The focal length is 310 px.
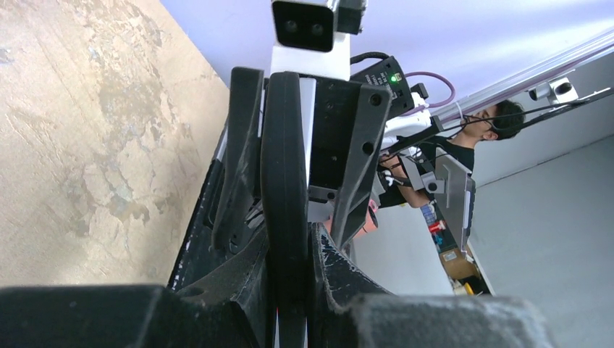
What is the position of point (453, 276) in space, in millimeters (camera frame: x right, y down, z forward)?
(1265, 885, 2756)

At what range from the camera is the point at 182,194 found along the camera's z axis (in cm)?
41.1

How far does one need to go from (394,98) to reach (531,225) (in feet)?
10.50

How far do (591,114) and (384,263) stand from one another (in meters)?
2.25

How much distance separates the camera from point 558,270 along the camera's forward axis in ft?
8.30

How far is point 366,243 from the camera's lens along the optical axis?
298.0cm

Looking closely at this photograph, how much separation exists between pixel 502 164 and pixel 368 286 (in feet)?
11.50

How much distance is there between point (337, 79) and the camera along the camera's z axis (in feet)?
0.70

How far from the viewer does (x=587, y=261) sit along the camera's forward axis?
249.0 centimetres

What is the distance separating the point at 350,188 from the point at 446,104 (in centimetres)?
67.3

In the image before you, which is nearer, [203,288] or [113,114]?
[203,288]

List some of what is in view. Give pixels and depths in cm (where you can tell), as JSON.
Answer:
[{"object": "case", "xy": [284, 166], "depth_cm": 9.2}, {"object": "phone", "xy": [308, 108]}]

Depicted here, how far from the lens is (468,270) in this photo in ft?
8.95

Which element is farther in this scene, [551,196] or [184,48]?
[551,196]

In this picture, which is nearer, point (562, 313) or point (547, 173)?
point (562, 313)

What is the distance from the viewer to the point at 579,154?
2.98 meters

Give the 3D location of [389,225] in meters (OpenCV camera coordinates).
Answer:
(0.768, 0.478, 3.057)

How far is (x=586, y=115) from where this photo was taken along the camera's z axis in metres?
2.72
